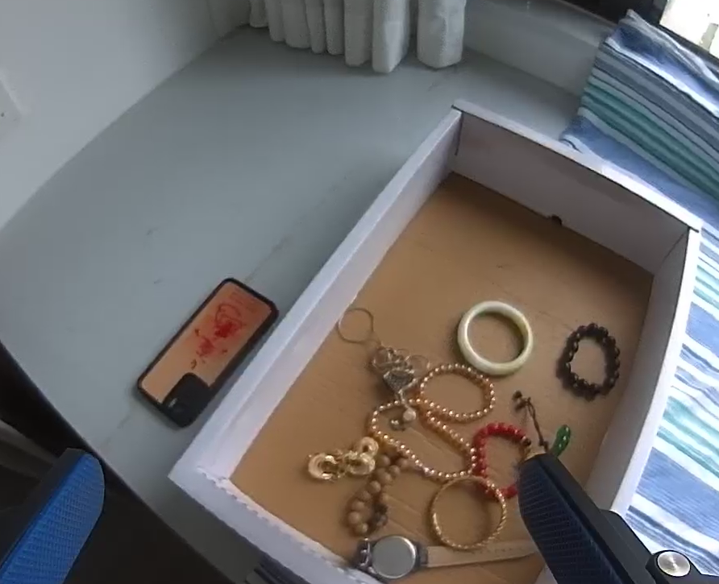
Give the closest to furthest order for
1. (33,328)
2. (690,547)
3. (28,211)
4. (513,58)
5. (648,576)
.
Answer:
1. (648,576)
2. (690,547)
3. (33,328)
4. (28,211)
5. (513,58)

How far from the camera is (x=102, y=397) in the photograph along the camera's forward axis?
45.1 cm

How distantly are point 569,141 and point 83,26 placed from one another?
67.9cm

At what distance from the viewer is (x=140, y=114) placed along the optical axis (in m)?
0.665

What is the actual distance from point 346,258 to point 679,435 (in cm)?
39.0

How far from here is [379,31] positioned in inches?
25.14

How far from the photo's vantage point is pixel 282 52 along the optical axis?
73.1cm

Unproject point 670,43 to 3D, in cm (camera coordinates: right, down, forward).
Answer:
(45.7, -35.8, 54.8)

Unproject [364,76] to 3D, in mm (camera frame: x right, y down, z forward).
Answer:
(13, -322, 695)

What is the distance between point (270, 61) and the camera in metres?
0.718

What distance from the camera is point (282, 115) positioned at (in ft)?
2.133

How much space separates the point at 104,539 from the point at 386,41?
1.162 metres

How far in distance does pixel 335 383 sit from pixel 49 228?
1.426 feet

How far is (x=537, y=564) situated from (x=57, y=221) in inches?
26.77

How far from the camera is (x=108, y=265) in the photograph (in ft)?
1.740

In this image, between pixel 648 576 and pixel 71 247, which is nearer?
pixel 648 576

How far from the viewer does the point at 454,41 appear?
67.2 cm

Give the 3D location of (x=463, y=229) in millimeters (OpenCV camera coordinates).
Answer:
(117, -70, 545)

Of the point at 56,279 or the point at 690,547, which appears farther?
the point at 56,279

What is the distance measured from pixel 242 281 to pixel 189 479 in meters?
0.244

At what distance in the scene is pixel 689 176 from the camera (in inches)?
23.41

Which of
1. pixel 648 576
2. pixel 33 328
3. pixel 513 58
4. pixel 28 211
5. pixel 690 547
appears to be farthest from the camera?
pixel 513 58

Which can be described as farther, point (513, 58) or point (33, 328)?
point (513, 58)
